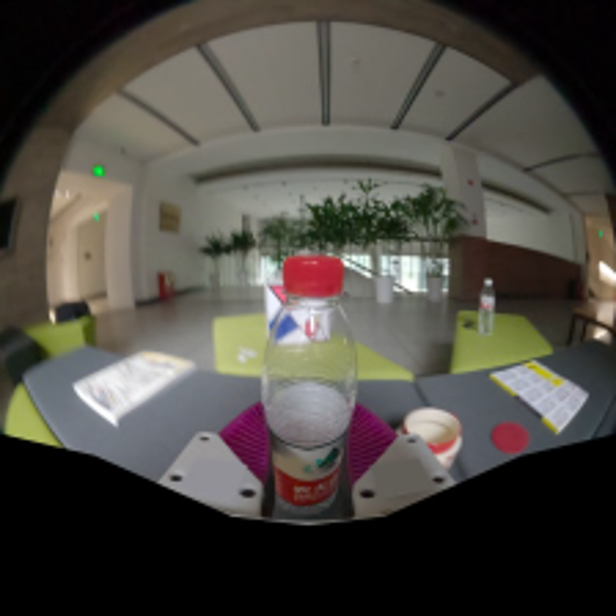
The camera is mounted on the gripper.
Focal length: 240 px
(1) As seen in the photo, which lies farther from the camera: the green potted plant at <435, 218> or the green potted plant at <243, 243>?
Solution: The green potted plant at <243, 243>.
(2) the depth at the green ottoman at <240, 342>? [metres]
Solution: Approximately 0.850 m.
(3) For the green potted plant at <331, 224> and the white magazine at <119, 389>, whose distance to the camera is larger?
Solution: The green potted plant.
